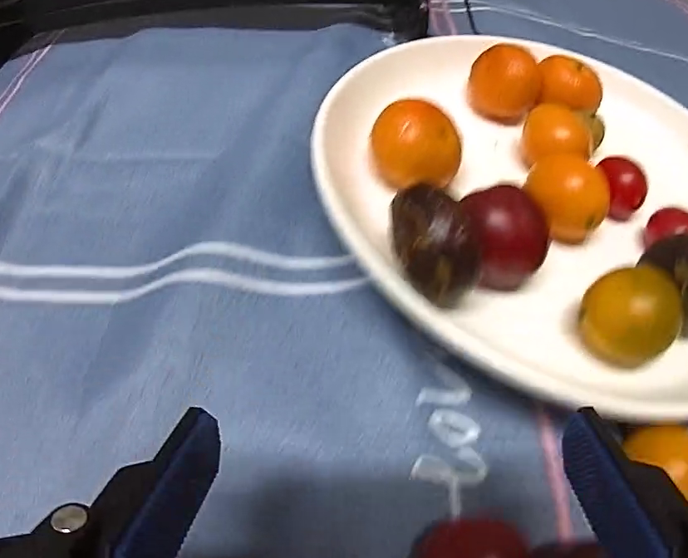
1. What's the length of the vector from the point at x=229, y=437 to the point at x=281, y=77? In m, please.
0.231 m
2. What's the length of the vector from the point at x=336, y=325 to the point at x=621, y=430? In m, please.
0.118 m
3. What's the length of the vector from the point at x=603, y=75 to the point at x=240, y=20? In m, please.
0.269 m
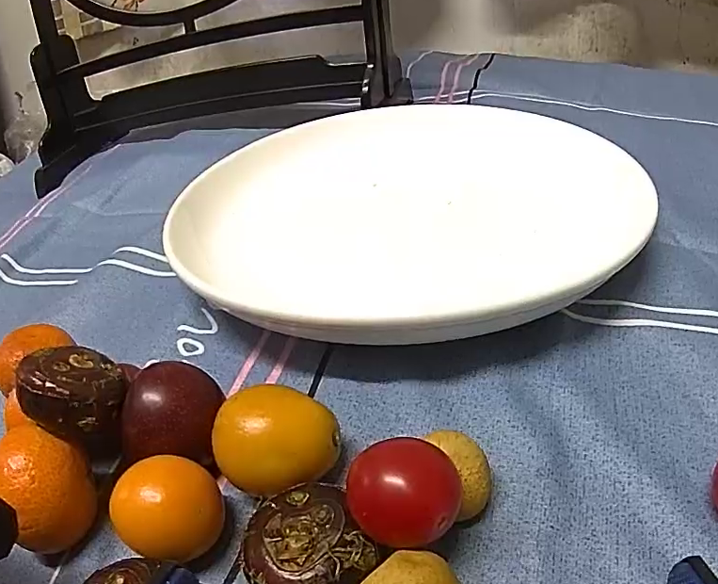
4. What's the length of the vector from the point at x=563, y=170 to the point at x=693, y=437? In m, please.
0.205 m
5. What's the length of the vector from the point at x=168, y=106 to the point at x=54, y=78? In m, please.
0.146 m
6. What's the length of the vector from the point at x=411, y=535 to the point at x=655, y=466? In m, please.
0.092 m
